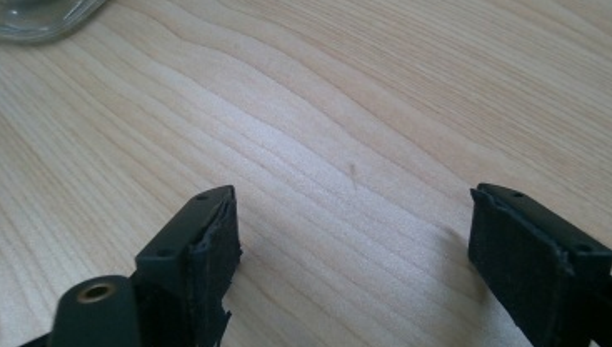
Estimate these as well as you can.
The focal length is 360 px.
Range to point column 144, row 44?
Roughly 16 centimeters
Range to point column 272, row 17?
Roughly 16 centimeters
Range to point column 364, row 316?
Roughly 9 centimeters
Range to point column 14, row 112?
Roughly 14 centimeters
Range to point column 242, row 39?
Roughly 16 centimeters
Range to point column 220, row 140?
Roughly 13 centimeters
